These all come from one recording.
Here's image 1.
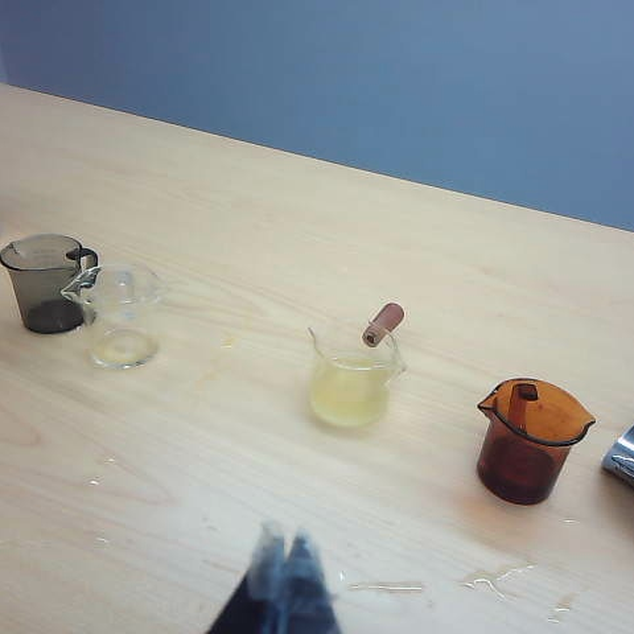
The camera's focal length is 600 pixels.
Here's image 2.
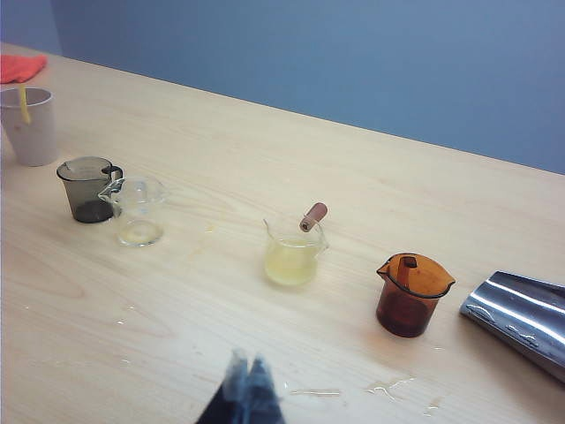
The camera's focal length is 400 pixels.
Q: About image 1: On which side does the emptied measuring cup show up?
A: Right
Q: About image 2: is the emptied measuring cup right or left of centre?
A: Right
